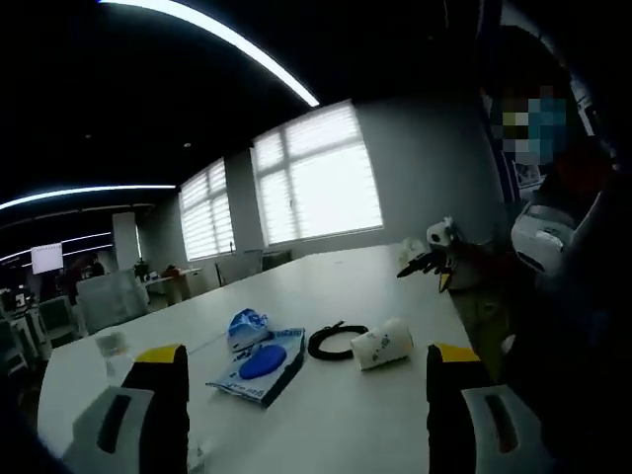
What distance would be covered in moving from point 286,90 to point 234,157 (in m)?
1.50

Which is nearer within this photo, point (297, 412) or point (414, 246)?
point (297, 412)

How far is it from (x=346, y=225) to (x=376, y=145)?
108.3 centimetres

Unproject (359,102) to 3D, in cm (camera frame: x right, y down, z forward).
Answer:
(63.0, -195.0, 217.8)

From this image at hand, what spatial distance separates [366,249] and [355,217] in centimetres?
87.0

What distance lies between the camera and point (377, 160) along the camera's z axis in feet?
7.33

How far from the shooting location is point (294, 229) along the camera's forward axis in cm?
293.1

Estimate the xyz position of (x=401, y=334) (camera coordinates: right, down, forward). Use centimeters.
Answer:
(13.2, 12.2, 27.0)

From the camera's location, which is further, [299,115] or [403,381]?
[299,115]

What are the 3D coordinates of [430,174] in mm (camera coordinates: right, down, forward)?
(1333, -866, 1971)

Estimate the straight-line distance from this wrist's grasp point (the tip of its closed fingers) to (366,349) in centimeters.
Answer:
19.4

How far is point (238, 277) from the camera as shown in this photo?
1.73 metres

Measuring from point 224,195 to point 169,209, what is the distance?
2.15 meters

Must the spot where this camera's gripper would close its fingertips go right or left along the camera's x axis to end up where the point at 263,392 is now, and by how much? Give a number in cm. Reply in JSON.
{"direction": "left", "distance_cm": 6.7}

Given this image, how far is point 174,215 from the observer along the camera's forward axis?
4.19 metres

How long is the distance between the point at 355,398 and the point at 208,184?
4249mm

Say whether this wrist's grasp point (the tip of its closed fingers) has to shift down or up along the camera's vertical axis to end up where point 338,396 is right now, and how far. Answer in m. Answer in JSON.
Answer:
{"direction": "down", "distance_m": 0.154}

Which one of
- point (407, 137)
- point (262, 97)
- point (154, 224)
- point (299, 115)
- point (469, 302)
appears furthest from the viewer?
point (154, 224)

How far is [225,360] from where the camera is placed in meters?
0.37

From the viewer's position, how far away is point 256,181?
307.3cm

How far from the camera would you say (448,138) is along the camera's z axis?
175.9 centimetres

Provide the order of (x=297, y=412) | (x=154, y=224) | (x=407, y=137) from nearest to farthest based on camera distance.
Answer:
1. (x=297, y=412)
2. (x=407, y=137)
3. (x=154, y=224)

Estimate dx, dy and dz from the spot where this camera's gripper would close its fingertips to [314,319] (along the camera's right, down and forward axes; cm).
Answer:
(0.9, 13.3, 41.7)

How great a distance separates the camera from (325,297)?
70.6 centimetres

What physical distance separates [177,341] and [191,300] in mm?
556

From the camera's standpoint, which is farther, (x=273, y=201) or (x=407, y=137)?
(x=273, y=201)

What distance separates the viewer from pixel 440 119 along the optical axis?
5.728ft
